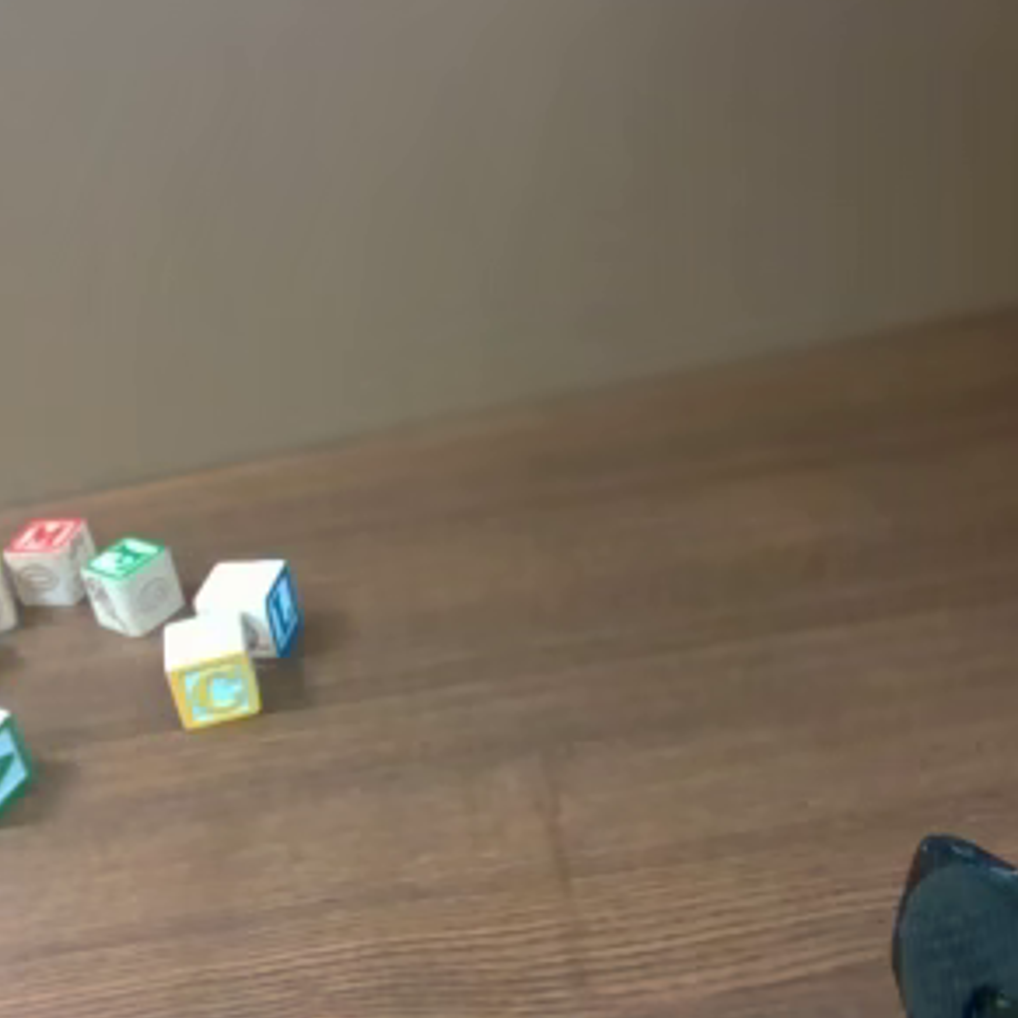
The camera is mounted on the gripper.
[request] I want to know how far the pale cube at (131, 575) is from the camera.
A: 112 mm
B: 233 mm
C: 486 mm
[reply] C: 486 mm
[request] I need the width of the pale cube at (131, 575).
A: 74 mm
B: 38 mm
[reply] B: 38 mm
